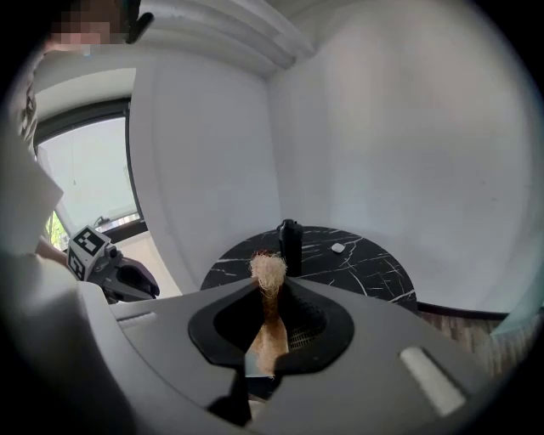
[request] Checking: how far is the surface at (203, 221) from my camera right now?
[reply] 76.6 cm
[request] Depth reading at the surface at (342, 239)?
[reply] 60.0 cm
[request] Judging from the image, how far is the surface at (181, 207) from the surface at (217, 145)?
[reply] 45.5 cm
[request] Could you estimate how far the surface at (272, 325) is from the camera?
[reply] 9.5 cm
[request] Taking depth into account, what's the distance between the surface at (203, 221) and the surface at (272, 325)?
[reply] 80.6 cm
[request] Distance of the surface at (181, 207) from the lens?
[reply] 65.9 cm
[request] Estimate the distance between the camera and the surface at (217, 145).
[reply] 74.7 cm
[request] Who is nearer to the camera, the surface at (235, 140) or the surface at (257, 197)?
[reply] the surface at (235, 140)
